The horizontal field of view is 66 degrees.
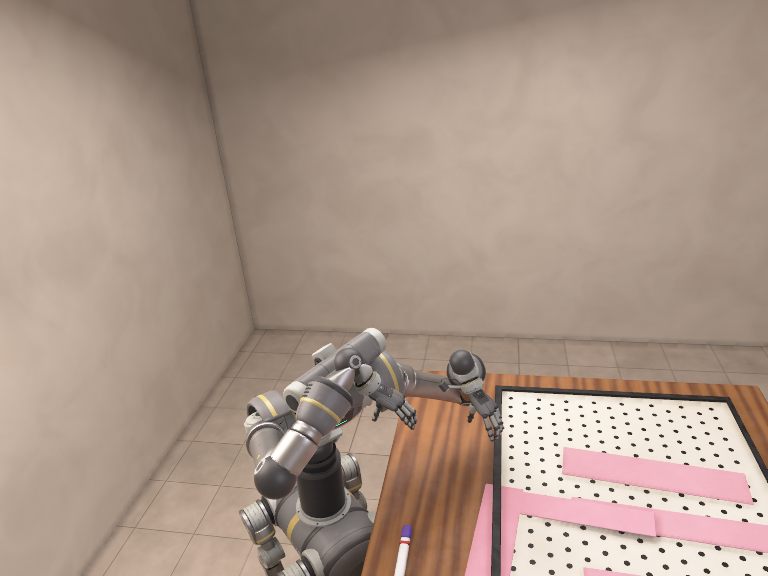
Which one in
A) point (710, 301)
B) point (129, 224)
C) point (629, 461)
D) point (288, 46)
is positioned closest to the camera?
point (629, 461)

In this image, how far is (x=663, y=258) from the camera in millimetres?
3609

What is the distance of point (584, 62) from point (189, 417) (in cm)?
297.6

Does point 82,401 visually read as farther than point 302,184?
No

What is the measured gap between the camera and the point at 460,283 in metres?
3.929

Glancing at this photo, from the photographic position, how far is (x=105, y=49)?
269.3cm

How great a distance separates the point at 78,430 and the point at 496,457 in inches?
70.30

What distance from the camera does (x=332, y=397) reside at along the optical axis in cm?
134.7

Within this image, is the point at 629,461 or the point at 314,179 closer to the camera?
the point at 629,461

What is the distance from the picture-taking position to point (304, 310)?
424.7 centimetres

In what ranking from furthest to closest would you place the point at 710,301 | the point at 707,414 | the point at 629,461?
the point at 710,301 → the point at 707,414 → the point at 629,461

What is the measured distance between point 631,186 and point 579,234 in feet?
1.313

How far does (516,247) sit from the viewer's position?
12.280ft

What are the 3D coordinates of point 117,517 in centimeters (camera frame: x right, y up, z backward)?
(-127.3, -109.6, -284.6)

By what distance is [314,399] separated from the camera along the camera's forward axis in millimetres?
1344

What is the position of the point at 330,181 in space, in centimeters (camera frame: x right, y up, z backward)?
(-33.7, 67.2, -375.8)

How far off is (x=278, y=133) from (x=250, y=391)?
160.8cm

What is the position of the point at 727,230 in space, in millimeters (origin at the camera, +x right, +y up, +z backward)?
(1996, 334, -3464)

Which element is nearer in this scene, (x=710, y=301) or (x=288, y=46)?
(x=288, y=46)

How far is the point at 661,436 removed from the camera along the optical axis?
2063 millimetres

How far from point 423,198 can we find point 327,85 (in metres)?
0.879

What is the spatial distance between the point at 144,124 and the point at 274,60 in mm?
894

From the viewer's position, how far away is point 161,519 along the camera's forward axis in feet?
9.364
